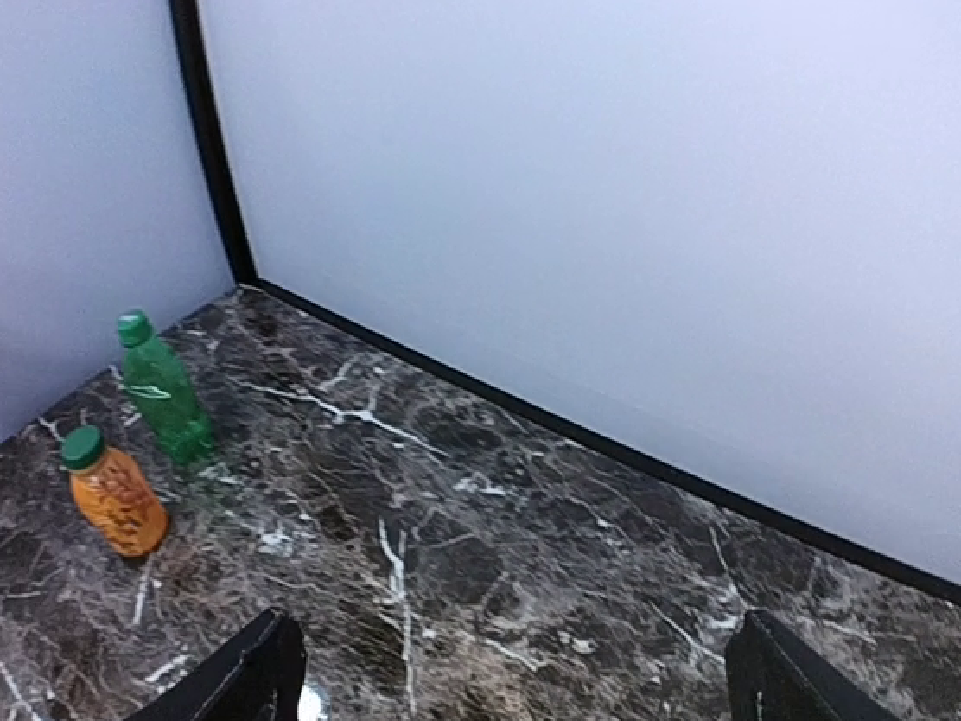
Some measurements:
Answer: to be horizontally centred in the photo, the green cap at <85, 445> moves right.
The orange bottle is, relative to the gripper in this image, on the left.
